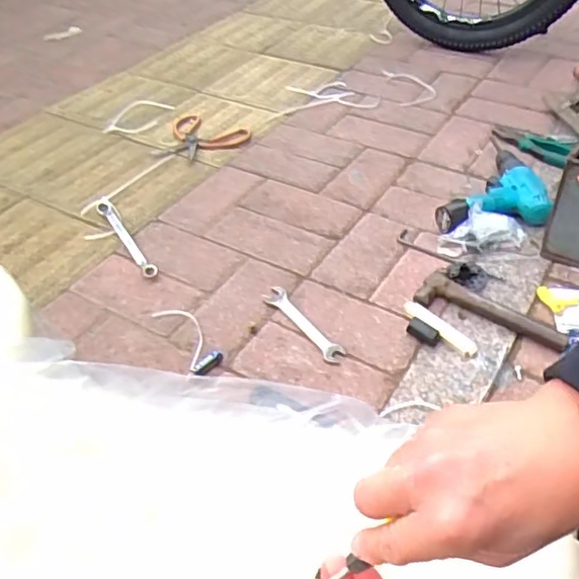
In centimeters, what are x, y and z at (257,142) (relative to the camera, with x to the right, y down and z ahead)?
(-6.0, -27.8, 112.4)

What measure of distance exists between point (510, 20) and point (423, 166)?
506 mm

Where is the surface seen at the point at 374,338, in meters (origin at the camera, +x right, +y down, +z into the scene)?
(0.110, 0.064, 0.776)

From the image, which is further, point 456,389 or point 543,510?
point 456,389

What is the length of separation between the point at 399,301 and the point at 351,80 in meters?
0.660

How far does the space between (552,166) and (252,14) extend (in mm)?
856

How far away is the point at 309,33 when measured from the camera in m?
1.453

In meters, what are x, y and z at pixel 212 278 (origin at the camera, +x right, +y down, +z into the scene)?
(-0.112, -0.015, 0.862)

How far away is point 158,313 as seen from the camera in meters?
0.805

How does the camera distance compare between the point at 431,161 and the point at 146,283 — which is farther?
the point at 431,161

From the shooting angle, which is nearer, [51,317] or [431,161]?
[51,317]

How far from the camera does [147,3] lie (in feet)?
5.004

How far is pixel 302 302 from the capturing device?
32.35 inches

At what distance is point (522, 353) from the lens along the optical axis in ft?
2.511

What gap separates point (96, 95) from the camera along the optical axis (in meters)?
1.220

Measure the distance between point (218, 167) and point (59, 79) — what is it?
474 mm

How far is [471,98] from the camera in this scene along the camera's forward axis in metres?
1.246

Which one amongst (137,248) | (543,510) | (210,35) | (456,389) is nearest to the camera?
(543,510)

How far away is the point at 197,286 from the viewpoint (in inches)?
33.48

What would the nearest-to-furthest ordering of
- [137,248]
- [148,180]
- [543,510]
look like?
1. [543,510]
2. [137,248]
3. [148,180]

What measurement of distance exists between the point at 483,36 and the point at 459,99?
0.642 ft

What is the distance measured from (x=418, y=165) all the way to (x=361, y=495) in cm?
86.3

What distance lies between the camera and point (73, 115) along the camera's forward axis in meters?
1.159
